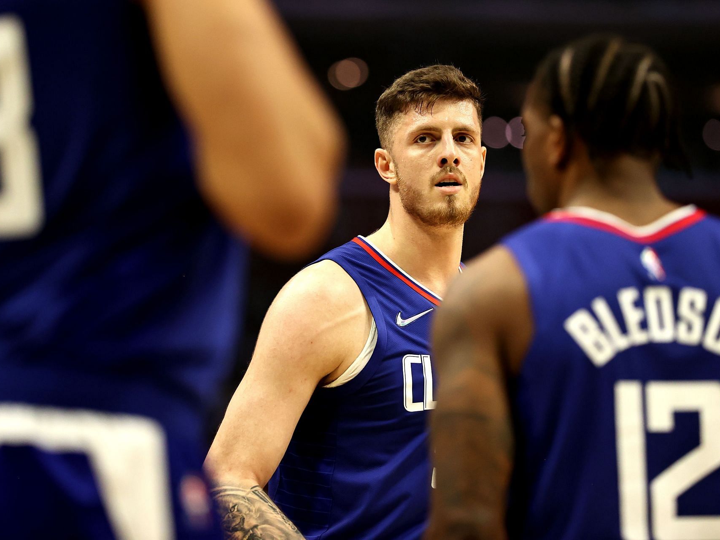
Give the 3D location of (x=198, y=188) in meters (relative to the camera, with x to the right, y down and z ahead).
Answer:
(-0.27, -0.13, 3.22)

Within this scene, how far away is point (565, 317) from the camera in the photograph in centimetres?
411

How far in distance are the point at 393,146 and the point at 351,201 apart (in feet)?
62.4

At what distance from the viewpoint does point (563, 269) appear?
4167 mm

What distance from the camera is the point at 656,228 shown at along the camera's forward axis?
4317mm

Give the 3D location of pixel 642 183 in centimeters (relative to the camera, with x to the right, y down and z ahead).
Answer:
(63, -19, 436)

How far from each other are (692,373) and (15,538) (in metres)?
1.82

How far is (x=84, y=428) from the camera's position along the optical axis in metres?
2.94

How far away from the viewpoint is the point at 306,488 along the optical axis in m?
6.86

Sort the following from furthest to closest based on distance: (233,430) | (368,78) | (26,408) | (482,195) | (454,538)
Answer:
(368,78)
(482,195)
(233,430)
(454,538)
(26,408)

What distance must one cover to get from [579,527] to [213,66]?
164cm

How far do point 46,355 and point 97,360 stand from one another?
0.25 ft

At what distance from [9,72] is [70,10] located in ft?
0.46

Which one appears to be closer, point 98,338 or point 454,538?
point 98,338

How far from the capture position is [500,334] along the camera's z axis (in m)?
4.14

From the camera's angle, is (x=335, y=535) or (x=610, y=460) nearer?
(x=610, y=460)

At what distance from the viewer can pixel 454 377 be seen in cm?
416

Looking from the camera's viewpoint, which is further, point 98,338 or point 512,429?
point 512,429

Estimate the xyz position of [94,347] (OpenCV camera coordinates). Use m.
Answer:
(-0.41, 0.12, 3.04)

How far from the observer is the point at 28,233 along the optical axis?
306cm

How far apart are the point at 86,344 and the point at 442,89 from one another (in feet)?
15.9

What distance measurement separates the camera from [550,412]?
13.8 ft

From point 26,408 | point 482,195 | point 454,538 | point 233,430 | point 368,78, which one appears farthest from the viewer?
point 368,78
